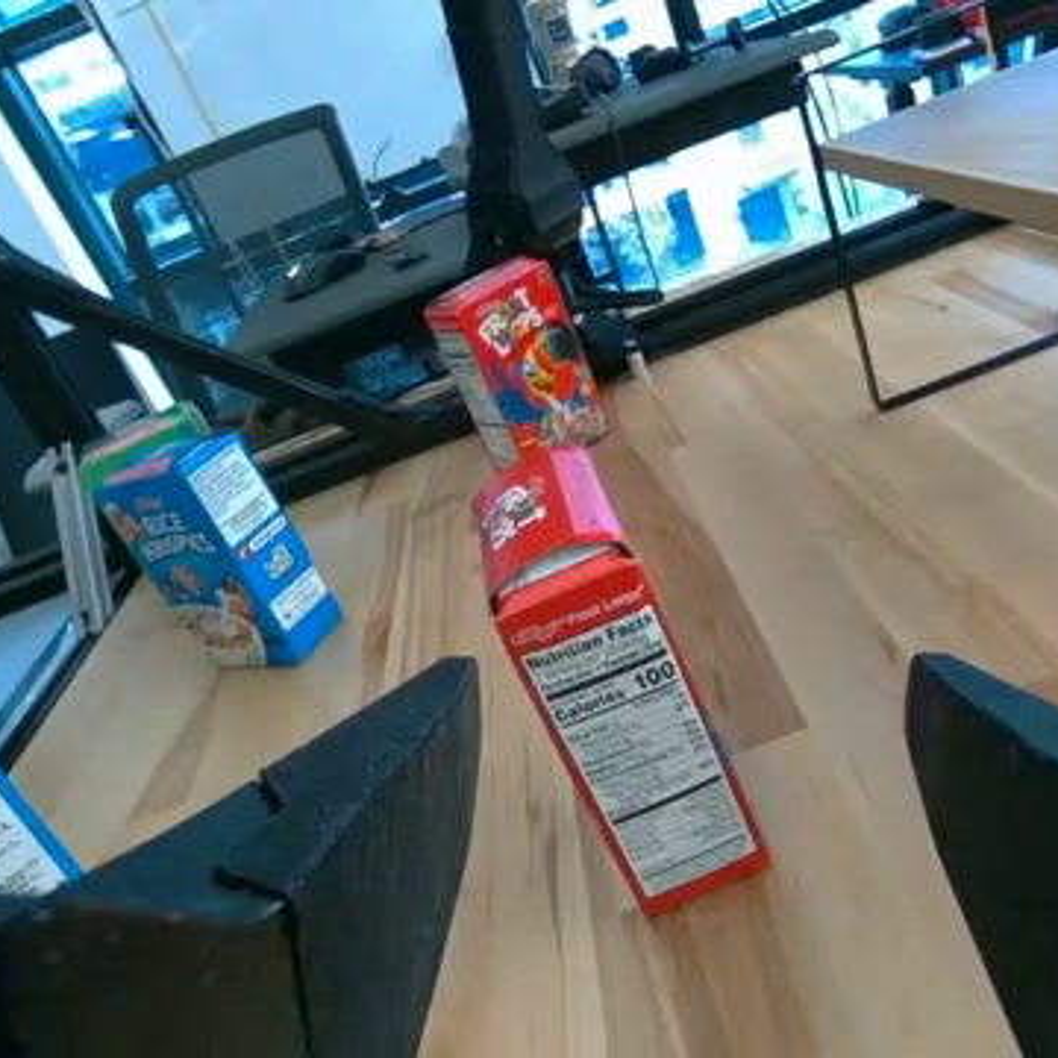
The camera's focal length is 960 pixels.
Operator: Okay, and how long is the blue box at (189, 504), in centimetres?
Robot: 12.8 cm
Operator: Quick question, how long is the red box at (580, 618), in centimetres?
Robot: 13.9 cm
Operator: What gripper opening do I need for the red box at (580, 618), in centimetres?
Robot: 3.9 cm
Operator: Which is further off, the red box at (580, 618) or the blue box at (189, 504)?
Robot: The blue box
